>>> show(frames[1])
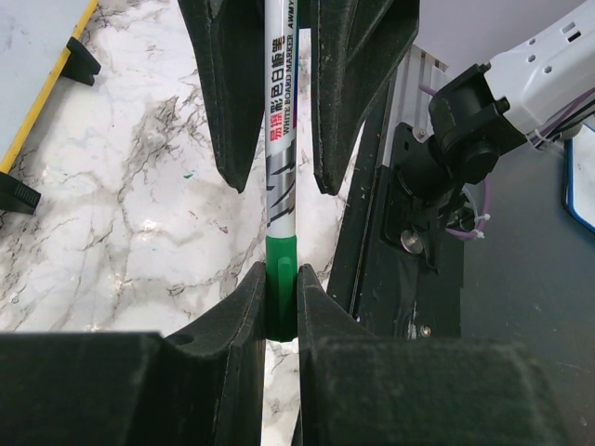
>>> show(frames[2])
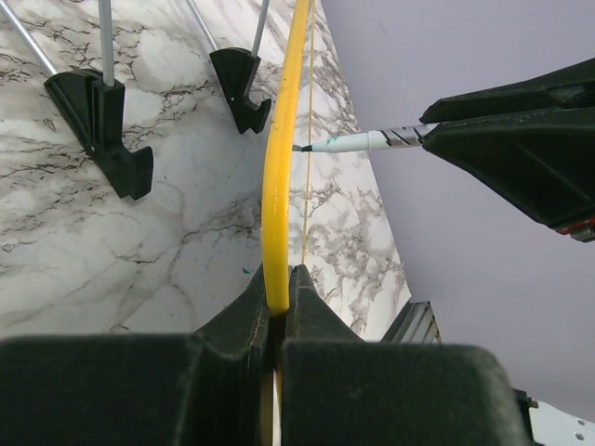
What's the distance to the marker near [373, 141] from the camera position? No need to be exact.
Roughly 18 centimeters.
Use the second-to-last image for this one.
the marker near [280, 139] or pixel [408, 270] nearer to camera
The marker near [280, 139].
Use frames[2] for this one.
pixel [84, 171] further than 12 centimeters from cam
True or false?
True.
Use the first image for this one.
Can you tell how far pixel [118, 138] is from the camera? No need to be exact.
Roughly 32 centimeters.
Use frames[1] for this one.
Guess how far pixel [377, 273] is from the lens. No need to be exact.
Roughly 37 centimeters.
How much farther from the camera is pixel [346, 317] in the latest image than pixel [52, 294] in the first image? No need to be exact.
17 centimeters.
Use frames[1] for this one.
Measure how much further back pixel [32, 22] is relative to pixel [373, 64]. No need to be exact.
Roughly 16 centimeters.
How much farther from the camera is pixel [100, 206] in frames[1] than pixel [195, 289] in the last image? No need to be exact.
4 centimeters.
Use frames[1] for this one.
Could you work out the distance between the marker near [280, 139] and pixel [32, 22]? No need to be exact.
Roughly 30 centimeters.
